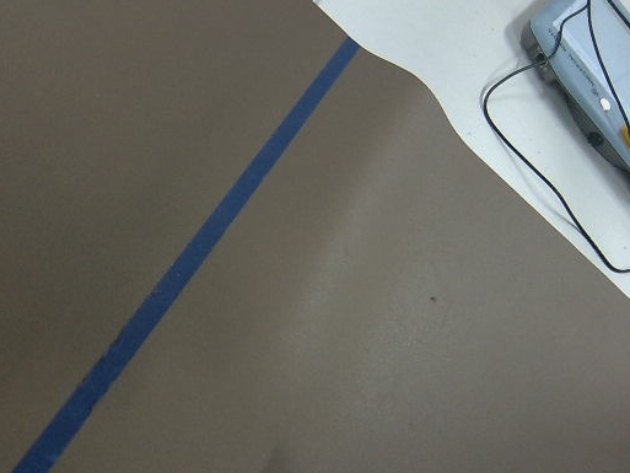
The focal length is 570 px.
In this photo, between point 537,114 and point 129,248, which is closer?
point 129,248

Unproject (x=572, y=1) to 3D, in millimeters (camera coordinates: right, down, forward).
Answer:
(298, -271, 683)

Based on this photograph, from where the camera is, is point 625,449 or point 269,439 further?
point 625,449

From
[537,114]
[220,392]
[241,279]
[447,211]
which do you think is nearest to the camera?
[220,392]

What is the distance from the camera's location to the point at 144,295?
0.236 meters

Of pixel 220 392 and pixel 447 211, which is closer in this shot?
pixel 220 392

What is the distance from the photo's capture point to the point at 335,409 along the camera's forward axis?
0.264m

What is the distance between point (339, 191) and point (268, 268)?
67 millimetres

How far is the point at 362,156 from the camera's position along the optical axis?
329 mm

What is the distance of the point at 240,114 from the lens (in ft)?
0.969

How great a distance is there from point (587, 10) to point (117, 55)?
0.620m

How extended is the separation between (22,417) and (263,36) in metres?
0.229

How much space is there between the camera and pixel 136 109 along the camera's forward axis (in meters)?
0.266

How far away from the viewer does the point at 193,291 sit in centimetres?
24.8

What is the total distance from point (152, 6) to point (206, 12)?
0.097ft

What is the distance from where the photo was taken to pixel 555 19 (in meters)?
0.657

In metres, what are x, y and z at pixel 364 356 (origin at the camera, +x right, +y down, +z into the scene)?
(0.024, 0.060, 0.282)

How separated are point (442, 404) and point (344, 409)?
0.061 m

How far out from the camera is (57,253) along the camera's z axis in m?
0.224

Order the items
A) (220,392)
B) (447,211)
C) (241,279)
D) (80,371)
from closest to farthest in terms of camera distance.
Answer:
(80,371) < (220,392) < (241,279) < (447,211)

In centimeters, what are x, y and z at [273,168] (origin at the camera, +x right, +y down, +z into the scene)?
(-2.1, -3.5, 29.3)

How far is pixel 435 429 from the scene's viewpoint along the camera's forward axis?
28.9 cm
